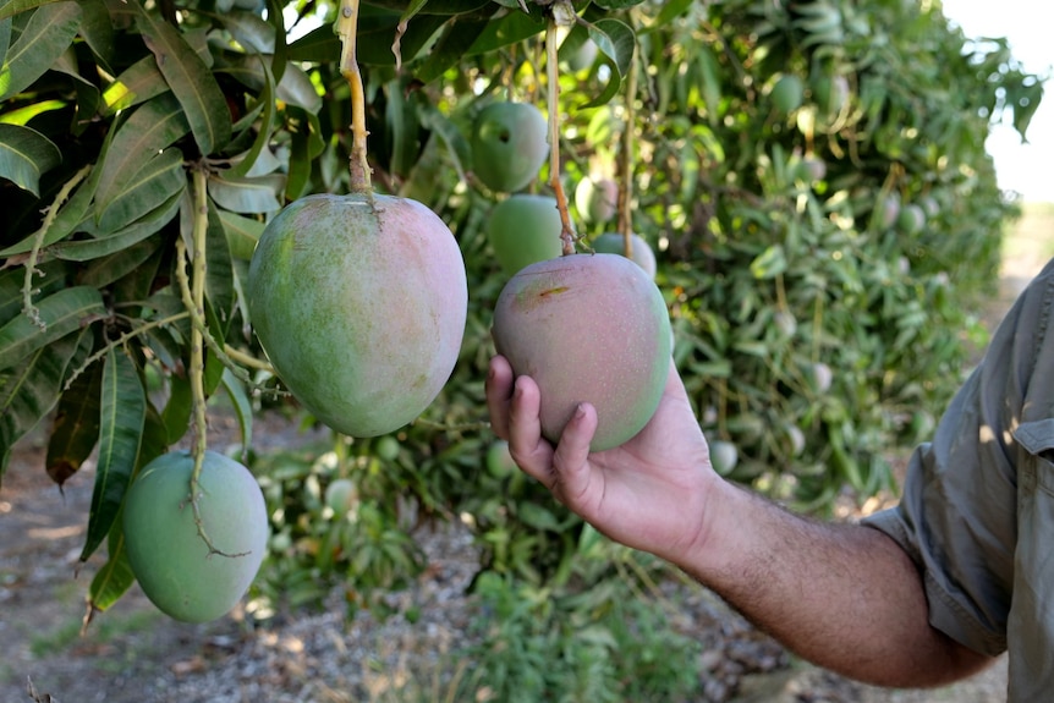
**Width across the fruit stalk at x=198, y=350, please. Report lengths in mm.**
6 mm

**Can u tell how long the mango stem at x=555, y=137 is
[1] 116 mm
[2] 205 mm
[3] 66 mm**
1

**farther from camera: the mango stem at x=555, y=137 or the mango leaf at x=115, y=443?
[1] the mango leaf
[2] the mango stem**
1

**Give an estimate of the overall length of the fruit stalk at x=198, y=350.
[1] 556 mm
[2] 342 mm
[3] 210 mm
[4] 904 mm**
3

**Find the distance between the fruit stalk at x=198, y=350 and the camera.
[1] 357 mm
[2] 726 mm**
2

